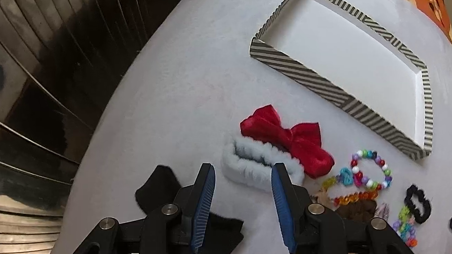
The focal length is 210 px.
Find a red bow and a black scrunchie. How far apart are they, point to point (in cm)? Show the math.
Red bow: pixel (301, 141), depth: about 22.7 cm
Black scrunchie: pixel (408, 204), depth: about 22.0 cm
Gap in the image plane: about 20.7 cm
Depth gap = 22.7 - 22.0 = 0.7 cm
Straight-line distance = sqrt(gap in the image plane^2 + depth gap^2) = sqrt(20.7^2 + 0.7^2) = 20.7 cm
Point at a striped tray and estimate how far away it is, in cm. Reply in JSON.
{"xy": [416, 148], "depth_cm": 24.0}
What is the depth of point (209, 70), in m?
0.266
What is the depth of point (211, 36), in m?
0.290
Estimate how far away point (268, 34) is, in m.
0.300
